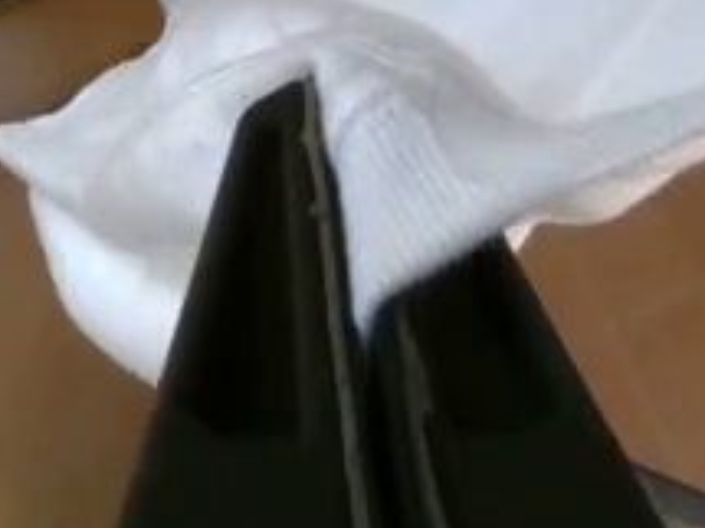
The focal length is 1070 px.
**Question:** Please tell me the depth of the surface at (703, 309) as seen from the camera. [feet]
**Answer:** Roughly 4.5 feet

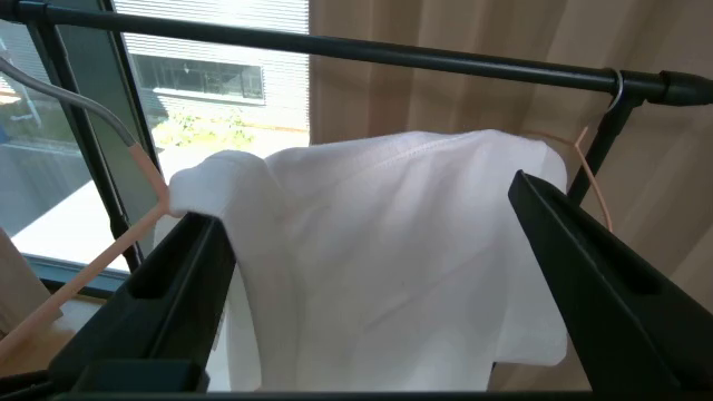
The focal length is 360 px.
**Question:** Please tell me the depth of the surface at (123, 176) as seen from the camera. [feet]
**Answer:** Roughly 2.3 feet

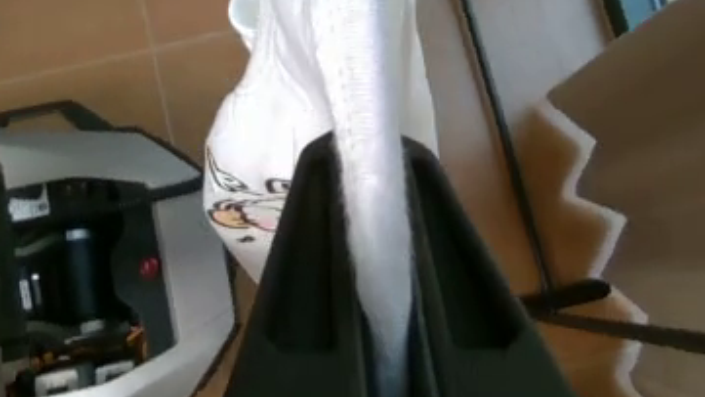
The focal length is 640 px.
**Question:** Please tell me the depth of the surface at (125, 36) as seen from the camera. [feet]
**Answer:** Roughly 4.2 feet

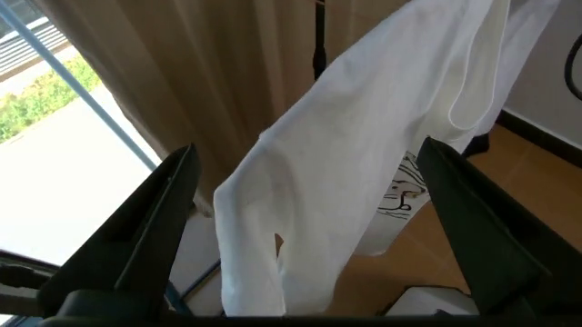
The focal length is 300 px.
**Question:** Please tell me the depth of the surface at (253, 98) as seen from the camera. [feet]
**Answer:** Roughly 3.4 feet

